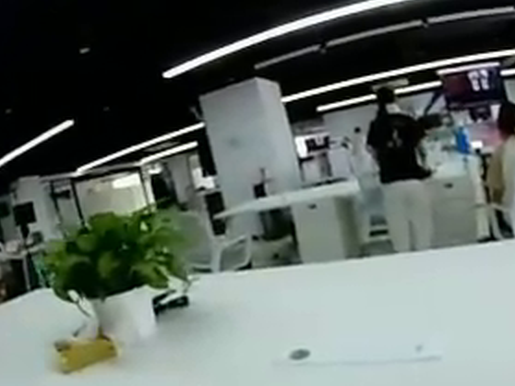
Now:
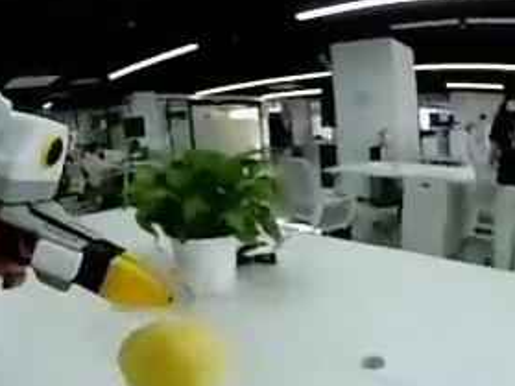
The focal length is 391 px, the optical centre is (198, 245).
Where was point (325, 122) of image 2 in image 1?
[206, 172]
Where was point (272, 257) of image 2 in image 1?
[184, 300]
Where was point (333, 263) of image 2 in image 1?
[244, 288]
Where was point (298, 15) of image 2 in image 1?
[165, 74]
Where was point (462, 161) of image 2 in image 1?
[344, 176]
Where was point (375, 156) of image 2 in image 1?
[260, 193]
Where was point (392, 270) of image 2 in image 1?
[302, 279]
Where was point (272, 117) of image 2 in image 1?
[153, 178]
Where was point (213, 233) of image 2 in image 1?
[128, 286]
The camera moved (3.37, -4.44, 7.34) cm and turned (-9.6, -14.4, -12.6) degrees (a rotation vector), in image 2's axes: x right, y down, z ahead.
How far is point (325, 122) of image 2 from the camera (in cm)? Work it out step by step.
Match in image 1: (206, 172)
Lens distortion: too large to triangulate
Depth ≈ 538.0 cm
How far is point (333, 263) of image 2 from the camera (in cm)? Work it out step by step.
Match in image 1: (244, 288)
Lens distortion: too large to triangulate
Depth ≈ 100.9 cm
